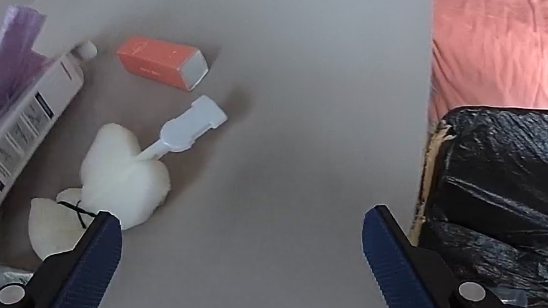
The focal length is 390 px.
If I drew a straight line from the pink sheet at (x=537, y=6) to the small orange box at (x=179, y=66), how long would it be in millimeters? roughly 731 millimeters
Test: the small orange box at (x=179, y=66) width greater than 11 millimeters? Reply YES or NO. YES
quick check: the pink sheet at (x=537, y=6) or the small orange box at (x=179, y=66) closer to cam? the small orange box
